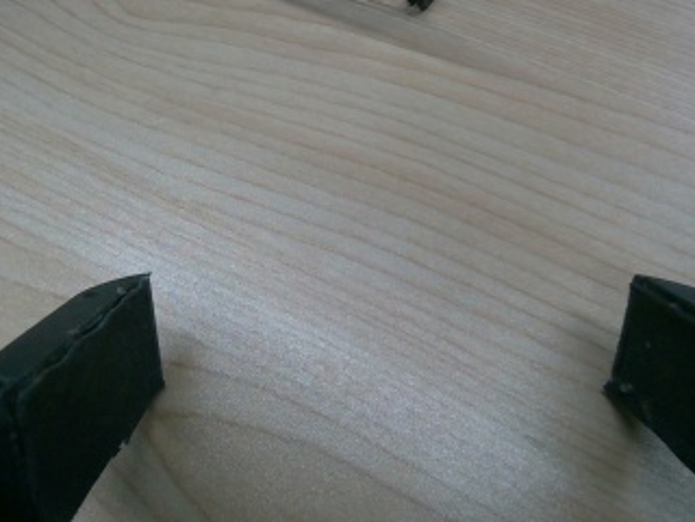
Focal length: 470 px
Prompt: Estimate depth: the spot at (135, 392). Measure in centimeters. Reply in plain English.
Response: The range from the camera to the spot at (135, 392) is 7.7 centimeters.

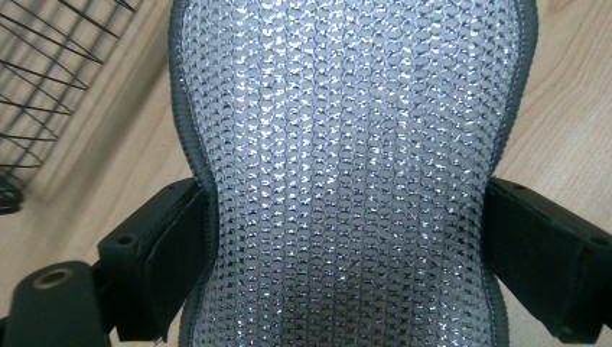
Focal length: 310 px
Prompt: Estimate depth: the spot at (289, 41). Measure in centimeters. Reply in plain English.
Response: The range from the camera to the spot at (289, 41) is 7.2 centimeters.

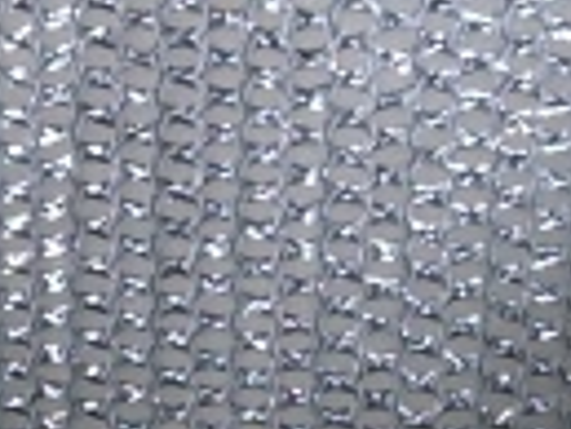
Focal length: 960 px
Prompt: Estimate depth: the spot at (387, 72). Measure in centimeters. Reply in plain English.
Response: The range from the camera to the spot at (387, 72) is 7.7 centimeters.

